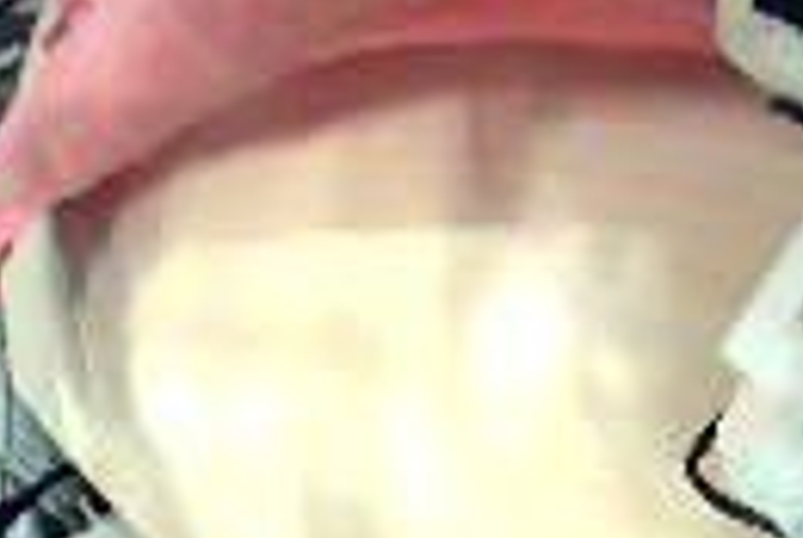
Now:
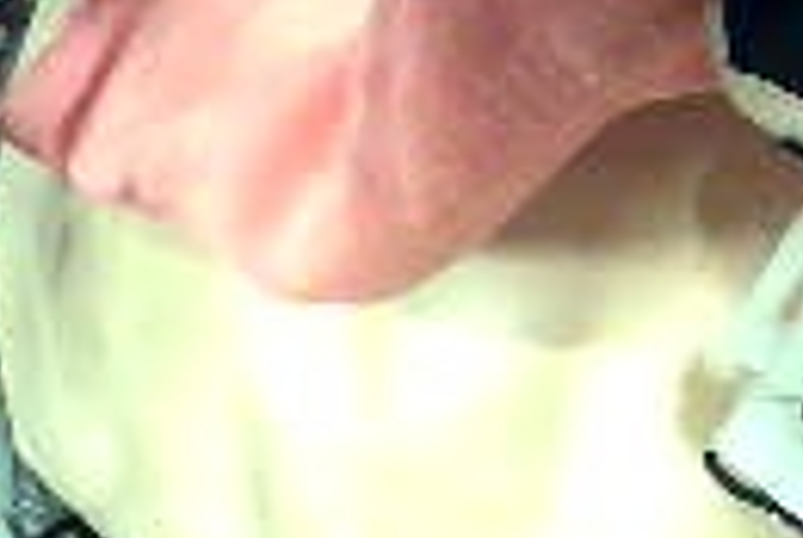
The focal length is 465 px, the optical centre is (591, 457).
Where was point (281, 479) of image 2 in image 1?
[401, 318]
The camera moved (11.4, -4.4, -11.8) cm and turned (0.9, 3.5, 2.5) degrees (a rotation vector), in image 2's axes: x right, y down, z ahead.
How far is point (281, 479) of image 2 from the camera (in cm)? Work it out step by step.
In image 1: (401, 318)
Lens distortion: too large to triangulate
Depth by eye ≈ 23.0 cm
